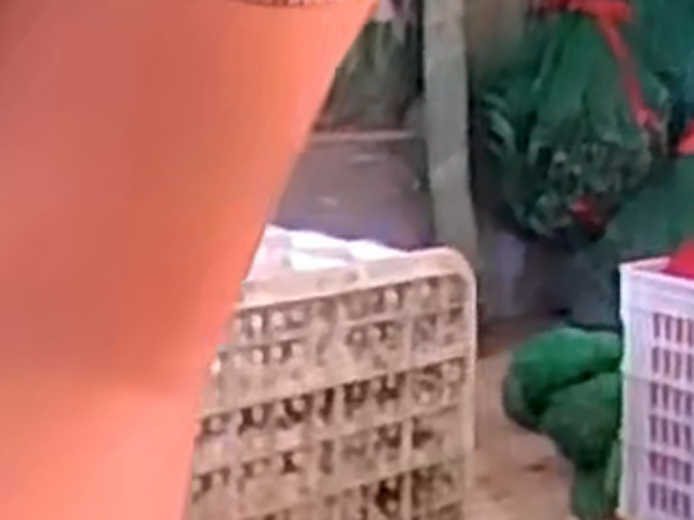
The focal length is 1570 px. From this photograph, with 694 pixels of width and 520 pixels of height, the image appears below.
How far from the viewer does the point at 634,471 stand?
1.767m

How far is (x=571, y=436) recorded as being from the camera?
1.871 m

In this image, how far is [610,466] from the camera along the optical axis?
180.2 centimetres

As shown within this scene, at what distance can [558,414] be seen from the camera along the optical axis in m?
1.882
